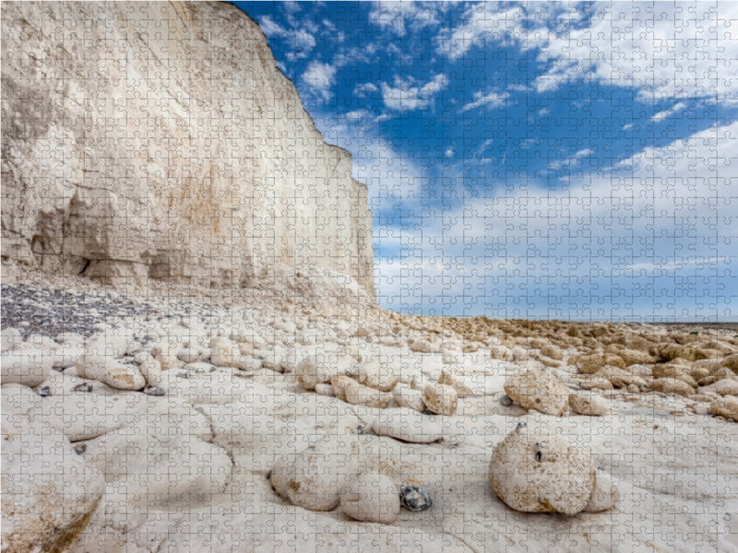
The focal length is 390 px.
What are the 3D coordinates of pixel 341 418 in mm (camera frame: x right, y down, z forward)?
(-177, 928, 2529)

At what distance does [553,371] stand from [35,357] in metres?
4.85

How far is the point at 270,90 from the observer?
13.7 metres

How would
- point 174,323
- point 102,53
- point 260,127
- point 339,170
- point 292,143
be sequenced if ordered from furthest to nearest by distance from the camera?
point 339,170 > point 292,143 > point 260,127 > point 102,53 > point 174,323

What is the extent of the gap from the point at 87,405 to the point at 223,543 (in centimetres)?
158

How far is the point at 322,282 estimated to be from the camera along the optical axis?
12.8 meters

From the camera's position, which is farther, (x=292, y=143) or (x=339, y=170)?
(x=339, y=170)

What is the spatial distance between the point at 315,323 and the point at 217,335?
2599 mm

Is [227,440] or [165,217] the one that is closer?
[227,440]

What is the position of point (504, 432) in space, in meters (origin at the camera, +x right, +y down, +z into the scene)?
(0.84, 0.97, 2.40)

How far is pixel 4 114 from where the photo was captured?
5883mm

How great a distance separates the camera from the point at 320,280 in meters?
12.8

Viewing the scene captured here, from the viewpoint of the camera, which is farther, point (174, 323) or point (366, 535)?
point (174, 323)

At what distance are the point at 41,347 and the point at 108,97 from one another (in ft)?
20.2

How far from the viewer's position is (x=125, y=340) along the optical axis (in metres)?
3.81

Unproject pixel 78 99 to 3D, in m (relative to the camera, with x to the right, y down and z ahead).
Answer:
(-5.07, -3.10, 6.79)

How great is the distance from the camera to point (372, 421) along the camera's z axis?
8.10 feet

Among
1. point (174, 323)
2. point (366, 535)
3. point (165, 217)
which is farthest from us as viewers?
point (165, 217)

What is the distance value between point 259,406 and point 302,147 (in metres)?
15.3

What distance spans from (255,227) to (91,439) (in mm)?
9926

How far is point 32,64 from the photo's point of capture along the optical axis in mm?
6137

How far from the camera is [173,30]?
957 cm

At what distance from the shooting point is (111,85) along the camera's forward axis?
24.1 ft
